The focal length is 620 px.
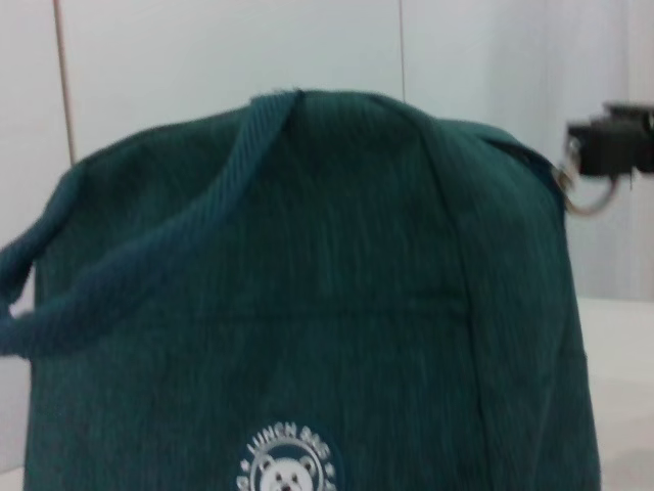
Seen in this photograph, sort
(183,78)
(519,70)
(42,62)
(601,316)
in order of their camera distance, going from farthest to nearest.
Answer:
(519,70) > (601,316) > (183,78) > (42,62)

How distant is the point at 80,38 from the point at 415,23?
1.271 ft

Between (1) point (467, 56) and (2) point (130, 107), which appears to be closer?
(2) point (130, 107)

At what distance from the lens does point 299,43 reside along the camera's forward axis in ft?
1.822

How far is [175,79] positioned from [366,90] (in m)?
0.225

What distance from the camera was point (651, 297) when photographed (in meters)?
1.323

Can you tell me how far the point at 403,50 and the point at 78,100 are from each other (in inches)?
14.62

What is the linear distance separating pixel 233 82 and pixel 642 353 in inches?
17.35

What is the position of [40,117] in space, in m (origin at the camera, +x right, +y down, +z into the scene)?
(-0.177, -0.083, 0.398)

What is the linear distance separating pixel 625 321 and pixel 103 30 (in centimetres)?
59.0

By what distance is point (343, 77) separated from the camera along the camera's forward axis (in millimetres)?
601

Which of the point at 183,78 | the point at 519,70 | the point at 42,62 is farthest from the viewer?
the point at 519,70

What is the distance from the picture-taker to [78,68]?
1.356 ft

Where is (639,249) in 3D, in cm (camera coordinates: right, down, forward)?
(63.8, 0.0, 125.7)

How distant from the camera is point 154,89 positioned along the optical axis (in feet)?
1.490

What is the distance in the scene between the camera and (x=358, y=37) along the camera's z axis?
0.613m

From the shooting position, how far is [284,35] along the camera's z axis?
542 millimetres

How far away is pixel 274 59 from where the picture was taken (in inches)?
21.07

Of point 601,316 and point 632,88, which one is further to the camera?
point 632,88

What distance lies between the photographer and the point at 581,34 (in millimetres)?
998

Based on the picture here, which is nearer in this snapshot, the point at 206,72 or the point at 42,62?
the point at 42,62

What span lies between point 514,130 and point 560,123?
0.150 metres

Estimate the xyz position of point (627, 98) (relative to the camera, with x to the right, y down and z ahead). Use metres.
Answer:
(0.569, -0.278, 1.164)
